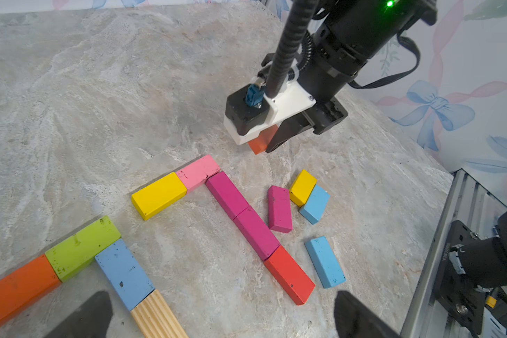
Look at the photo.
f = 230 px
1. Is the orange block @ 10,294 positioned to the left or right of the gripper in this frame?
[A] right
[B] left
B
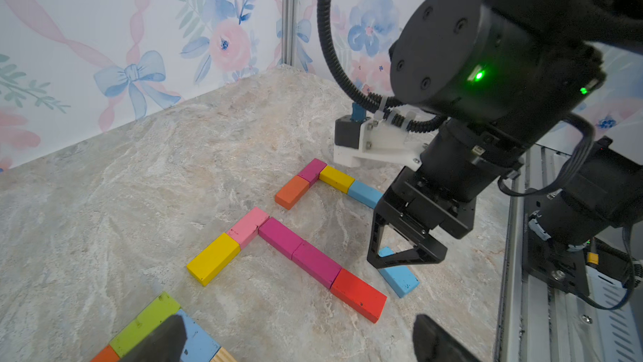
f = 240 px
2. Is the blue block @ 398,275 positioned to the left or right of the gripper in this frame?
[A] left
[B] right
B
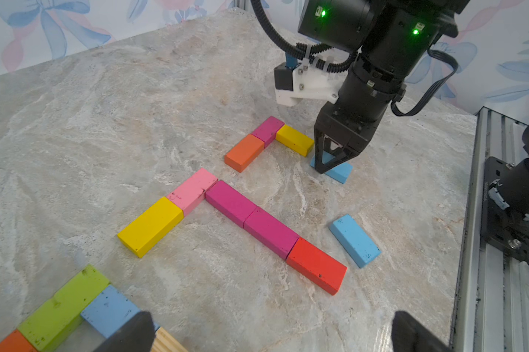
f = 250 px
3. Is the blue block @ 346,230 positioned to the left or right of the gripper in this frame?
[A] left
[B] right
B
